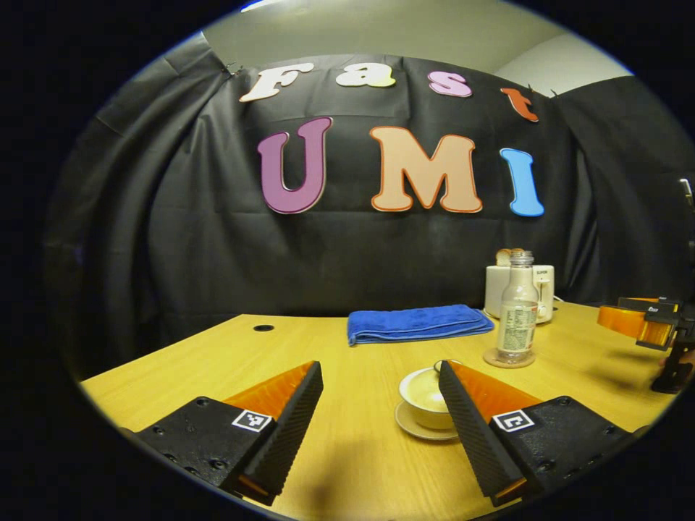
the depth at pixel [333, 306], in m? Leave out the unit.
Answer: 0.670
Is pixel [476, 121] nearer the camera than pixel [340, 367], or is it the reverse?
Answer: pixel [340, 367]
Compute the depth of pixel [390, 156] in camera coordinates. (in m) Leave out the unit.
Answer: 0.624
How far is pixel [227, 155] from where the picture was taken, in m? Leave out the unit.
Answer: 0.642
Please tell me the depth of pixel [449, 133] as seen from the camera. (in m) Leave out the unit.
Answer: 0.608
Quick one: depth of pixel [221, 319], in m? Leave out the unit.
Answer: 0.649
